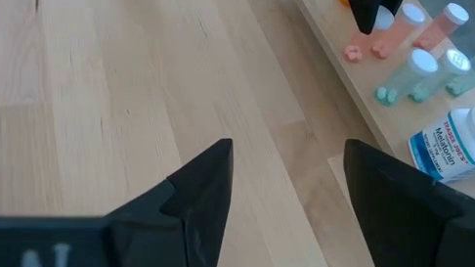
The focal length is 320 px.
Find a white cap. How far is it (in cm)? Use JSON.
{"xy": [455, 13], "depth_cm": 34.7}
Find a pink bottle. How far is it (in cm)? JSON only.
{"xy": [410, 18], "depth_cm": 31.7}
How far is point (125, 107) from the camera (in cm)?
29.6
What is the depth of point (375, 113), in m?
0.318
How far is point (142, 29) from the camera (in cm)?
34.9
